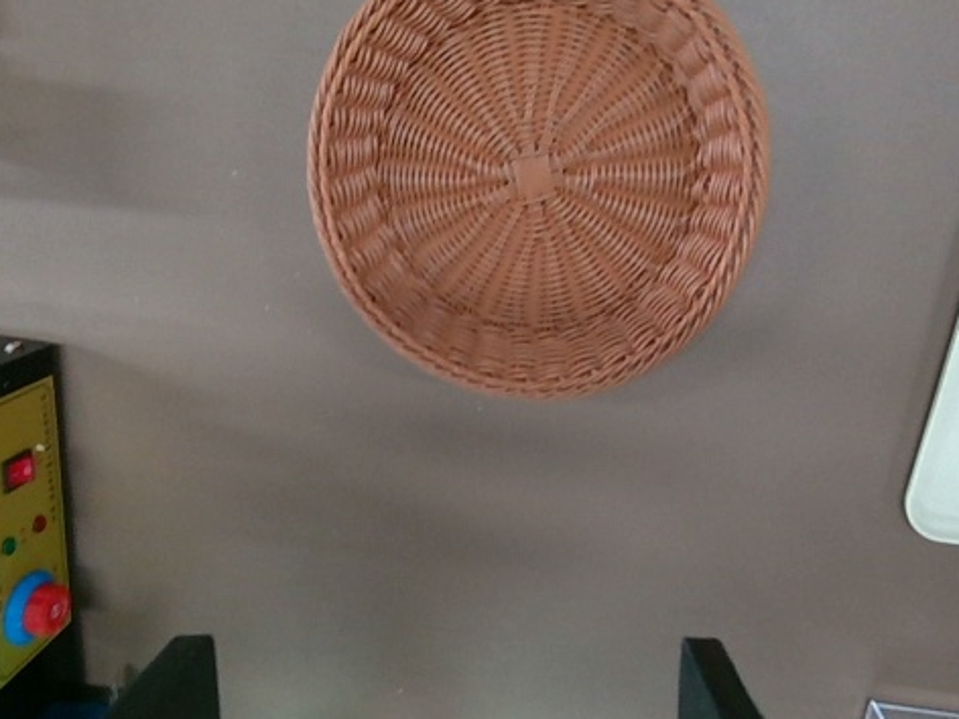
Q: What's the along-axis gap between the gripper tips and the basket near [541, 155], in mm? Answer in JSON.
A: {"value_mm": 399}
Q: The gripper should point straight at the basket near [541, 155]. How far must it move in each in-plane direction, in mm? Answer in JSON. Count right and down as positive.
A: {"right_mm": 33, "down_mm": -152}
